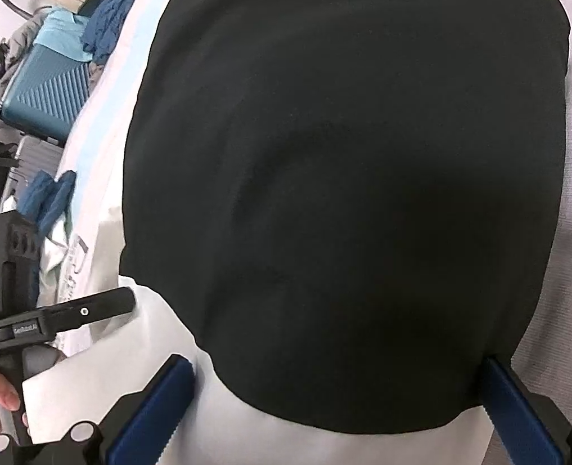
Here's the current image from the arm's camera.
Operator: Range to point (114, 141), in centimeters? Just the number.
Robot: 47.6
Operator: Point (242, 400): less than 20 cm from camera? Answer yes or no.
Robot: Yes
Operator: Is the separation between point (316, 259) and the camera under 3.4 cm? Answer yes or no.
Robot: No
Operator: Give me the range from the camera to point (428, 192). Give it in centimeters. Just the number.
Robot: 8.1
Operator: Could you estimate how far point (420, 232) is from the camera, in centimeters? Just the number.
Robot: 8.1
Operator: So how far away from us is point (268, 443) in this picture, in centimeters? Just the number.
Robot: 8.8
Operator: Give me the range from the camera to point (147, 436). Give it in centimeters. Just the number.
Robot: 7.5
